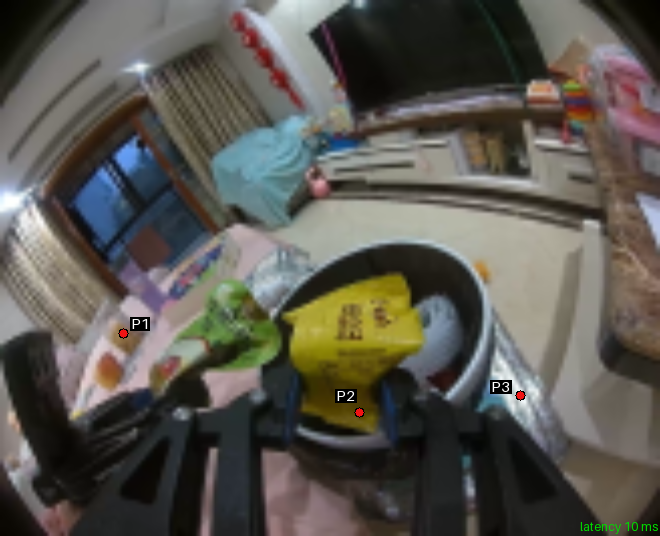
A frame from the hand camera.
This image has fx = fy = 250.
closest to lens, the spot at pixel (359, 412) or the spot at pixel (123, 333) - the spot at pixel (359, 412)
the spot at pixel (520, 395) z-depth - 30.9 centimeters
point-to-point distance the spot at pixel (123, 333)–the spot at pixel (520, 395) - 87.8 centimeters
